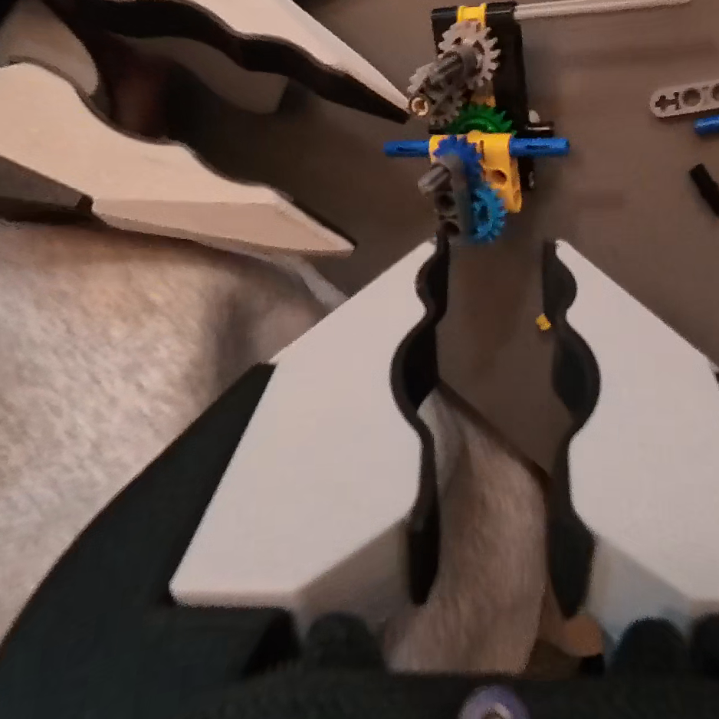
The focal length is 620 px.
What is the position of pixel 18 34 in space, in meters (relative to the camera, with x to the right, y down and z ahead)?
(-0.090, -0.091, 0.189)

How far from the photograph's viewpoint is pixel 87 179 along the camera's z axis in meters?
0.167

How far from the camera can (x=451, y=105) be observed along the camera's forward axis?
0.163 m

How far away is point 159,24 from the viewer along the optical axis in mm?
181

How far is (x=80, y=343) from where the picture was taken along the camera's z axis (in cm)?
22.3

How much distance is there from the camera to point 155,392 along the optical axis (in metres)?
0.207

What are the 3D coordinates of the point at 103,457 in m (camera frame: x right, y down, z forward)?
(-0.070, 0.027, 0.207)

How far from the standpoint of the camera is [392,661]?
0.775ft

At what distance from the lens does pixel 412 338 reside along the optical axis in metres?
0.101

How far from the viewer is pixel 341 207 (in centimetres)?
24.1

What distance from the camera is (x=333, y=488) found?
0.079 metres
